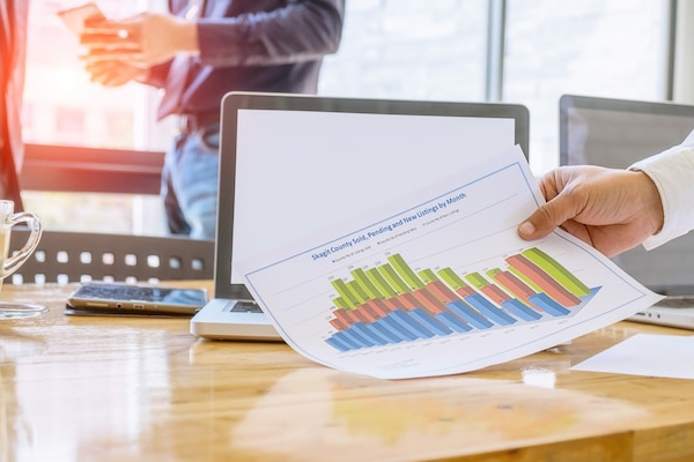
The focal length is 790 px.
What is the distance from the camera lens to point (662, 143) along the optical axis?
118 cm

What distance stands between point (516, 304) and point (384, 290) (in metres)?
0.12

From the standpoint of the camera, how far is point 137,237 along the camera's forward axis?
1470mm

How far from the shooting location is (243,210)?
932 millimetres

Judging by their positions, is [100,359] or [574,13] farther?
[574,13]

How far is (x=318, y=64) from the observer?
230cm

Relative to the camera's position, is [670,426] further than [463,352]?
No

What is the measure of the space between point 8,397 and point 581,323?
457 millimetres

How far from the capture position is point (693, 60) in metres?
2.91

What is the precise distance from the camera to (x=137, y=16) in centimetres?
216

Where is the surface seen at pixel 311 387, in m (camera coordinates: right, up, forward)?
(-0.03, -0.12, 0.58)

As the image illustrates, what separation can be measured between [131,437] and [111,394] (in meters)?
0.10

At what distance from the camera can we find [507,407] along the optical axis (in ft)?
1.77

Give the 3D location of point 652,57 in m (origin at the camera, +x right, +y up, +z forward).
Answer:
(1.16, 0.66, 2.99)

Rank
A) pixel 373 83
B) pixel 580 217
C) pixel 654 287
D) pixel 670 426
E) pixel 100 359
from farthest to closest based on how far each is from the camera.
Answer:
pixel 373 83 → pixel 654 287 → pixel 580 217 → pixel 100 359 → pixel 670 426

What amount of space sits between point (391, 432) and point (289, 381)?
151 mm

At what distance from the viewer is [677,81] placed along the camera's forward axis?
9.59 ft

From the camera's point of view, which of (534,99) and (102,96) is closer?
(102,96)

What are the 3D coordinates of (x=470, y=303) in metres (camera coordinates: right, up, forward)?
(0.11, -0.07, 0.71)

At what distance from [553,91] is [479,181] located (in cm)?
237

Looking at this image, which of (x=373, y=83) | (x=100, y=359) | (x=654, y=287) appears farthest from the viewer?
(x=373, y=83)

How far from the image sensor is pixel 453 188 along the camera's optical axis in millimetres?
751

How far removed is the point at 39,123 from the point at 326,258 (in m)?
1.69
